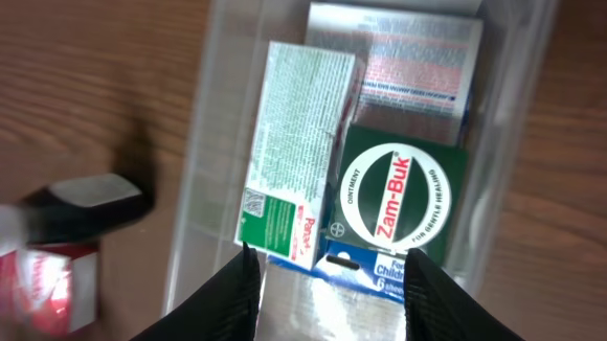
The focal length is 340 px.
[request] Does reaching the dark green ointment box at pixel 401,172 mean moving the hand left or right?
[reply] right
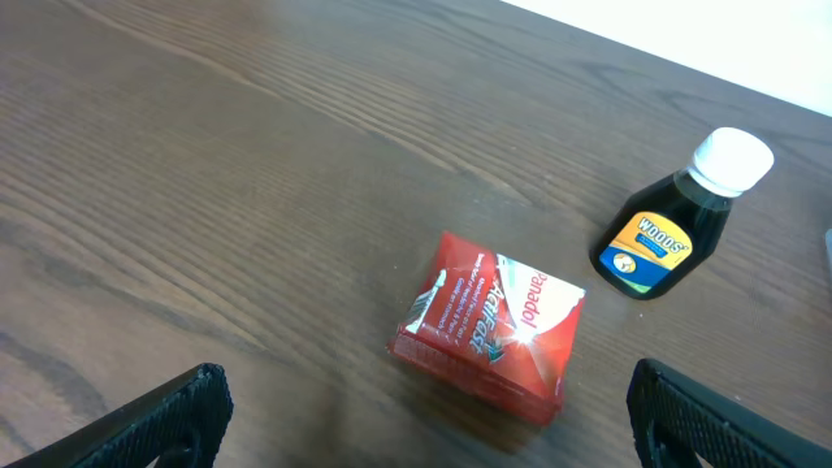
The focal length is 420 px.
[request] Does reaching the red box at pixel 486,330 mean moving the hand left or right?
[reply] right
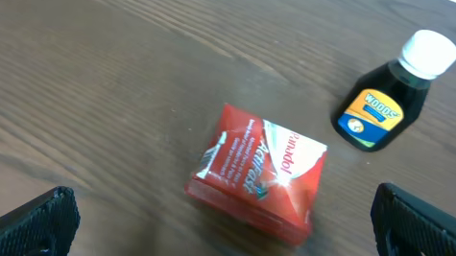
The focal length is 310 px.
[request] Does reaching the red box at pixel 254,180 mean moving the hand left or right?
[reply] right
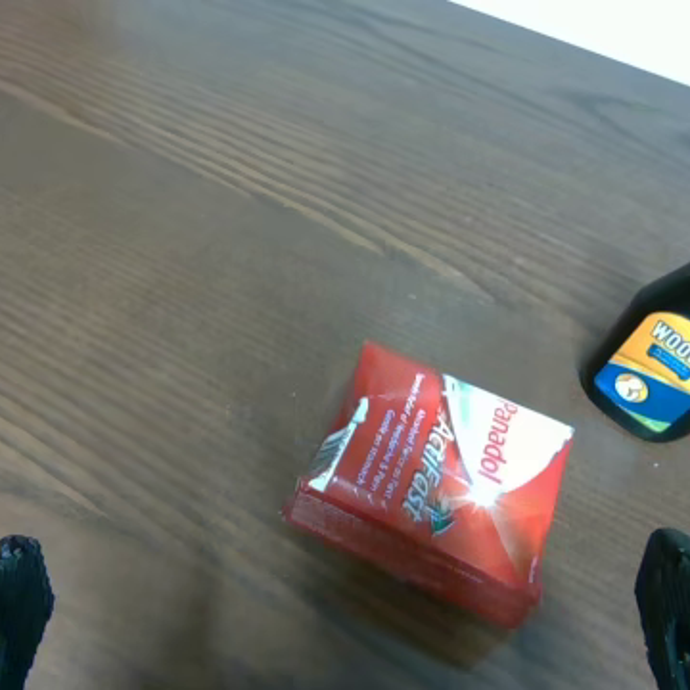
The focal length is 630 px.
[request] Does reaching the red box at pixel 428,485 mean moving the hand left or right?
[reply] right
